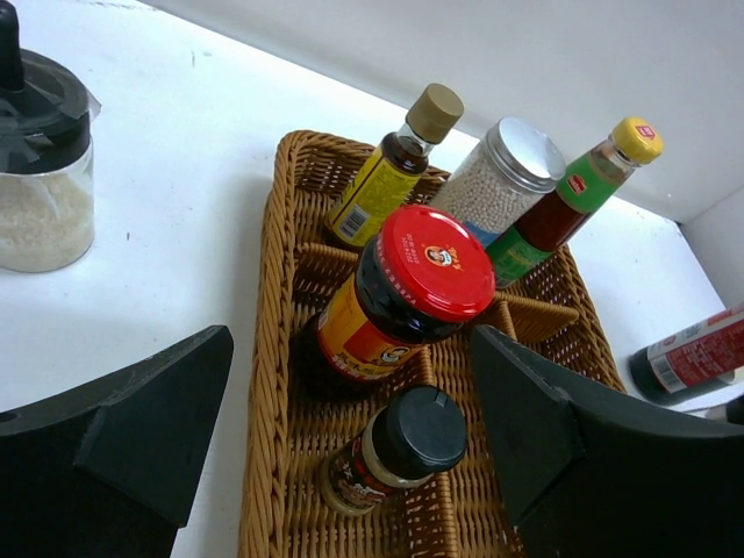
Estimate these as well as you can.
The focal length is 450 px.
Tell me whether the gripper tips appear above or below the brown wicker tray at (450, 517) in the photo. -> Above.
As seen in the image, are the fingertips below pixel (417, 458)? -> No.
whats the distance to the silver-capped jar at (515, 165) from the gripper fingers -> About 7.7 inches.
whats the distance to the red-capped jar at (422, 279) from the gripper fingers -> About 2.7 inches.
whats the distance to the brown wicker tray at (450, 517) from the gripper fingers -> About 5.8 inches.
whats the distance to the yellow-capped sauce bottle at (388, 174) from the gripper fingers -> About 7.4 inches.
